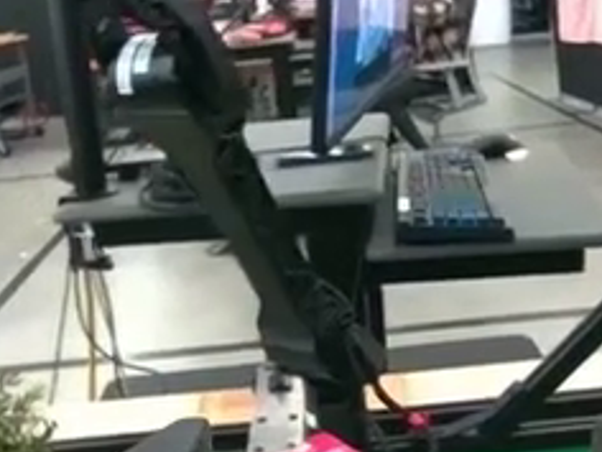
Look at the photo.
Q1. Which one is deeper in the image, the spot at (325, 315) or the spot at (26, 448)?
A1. the spot at (325, 315)

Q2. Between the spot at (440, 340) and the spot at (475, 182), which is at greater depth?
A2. the spot at (440, 340)

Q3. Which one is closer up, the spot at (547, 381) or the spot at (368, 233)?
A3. the spot at (547, 381)

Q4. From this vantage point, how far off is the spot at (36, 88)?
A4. 592.8 cm

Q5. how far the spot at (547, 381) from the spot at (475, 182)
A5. 65.0 cm

